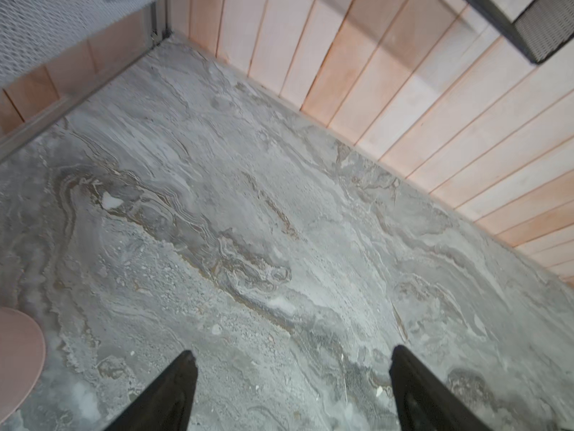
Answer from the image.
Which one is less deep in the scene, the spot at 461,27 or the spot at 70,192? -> spot at 70,192
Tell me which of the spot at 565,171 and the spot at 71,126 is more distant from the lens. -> spot at 565,171
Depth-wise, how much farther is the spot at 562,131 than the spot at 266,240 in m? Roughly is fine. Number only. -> 0.06
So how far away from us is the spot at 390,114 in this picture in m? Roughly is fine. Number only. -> 0.44
